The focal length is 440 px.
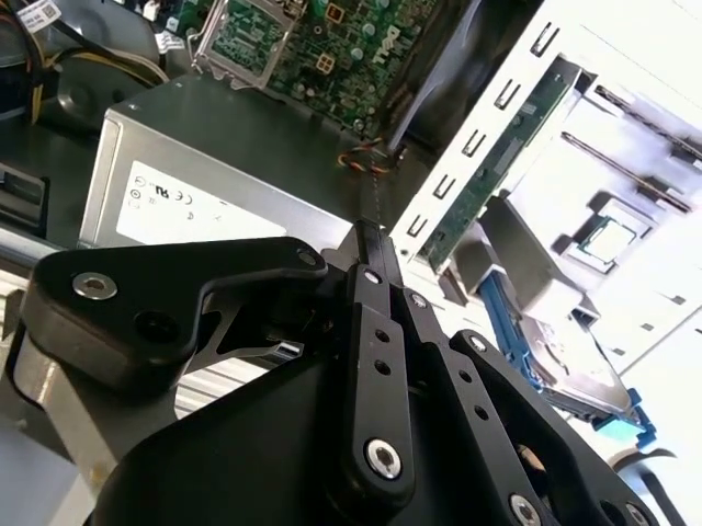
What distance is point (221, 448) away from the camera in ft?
0.197

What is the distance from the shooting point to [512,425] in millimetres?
98

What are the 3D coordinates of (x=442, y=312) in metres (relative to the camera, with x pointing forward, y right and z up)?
(0.285, 0.061, -0.033)

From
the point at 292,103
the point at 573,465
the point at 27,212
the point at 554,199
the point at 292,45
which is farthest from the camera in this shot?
the point at 554,199

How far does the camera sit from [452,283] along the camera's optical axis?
0.313 metres

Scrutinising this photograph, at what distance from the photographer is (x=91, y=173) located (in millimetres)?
317

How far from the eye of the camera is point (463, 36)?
173mm

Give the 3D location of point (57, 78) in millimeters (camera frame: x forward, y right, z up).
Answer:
(312, -213, 134)

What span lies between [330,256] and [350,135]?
229mm

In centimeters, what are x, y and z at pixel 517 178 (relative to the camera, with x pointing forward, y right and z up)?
(28.6, 11.1, 5.6)

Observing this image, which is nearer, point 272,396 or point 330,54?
point 272,396

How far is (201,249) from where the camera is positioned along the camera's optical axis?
0.094 m

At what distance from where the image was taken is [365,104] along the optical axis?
324 mm

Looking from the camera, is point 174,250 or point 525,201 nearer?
point 174,250

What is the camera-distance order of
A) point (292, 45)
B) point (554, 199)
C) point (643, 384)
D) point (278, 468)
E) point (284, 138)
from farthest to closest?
1. point (643, 384)
2. point (554, 199)
3. point (292, 45)
4. point (284, 138)
5. point (278, 468)

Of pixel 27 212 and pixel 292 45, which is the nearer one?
pixel 27 212

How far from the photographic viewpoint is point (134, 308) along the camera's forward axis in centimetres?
7.1

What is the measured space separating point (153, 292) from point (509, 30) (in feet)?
0.554

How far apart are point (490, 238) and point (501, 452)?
0.975ft

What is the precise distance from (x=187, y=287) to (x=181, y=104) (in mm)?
185

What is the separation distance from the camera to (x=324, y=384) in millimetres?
82

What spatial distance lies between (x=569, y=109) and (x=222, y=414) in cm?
27.8

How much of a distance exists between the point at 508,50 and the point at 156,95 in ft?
0.570
